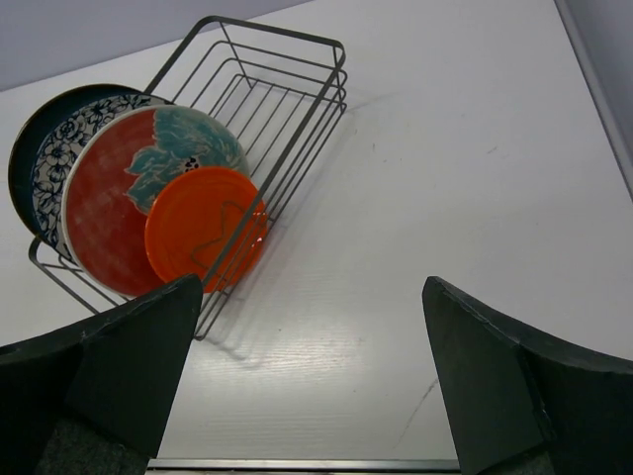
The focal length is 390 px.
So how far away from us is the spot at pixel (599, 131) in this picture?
44 cm
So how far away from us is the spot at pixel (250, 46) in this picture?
65 cm
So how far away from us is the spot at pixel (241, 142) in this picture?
58 cm
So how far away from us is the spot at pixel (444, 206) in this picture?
46 cm
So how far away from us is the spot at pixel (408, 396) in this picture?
39 cm
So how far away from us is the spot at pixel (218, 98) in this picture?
63 cm
